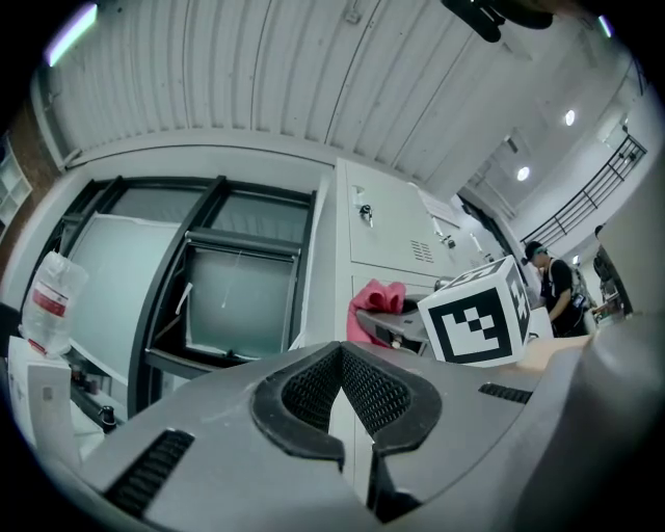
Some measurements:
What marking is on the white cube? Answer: It has black and white square marker patterns on its faces.
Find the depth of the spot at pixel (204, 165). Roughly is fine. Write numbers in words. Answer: one thousand one hundred twenty-six millimetres
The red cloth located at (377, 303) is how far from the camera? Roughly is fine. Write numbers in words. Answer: one hundred ninety-four millimetres
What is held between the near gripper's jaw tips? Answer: Nothing is visible between the jaw tips.
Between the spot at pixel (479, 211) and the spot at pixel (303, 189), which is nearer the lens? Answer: the spot at pixel (303, 189)
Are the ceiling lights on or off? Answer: on
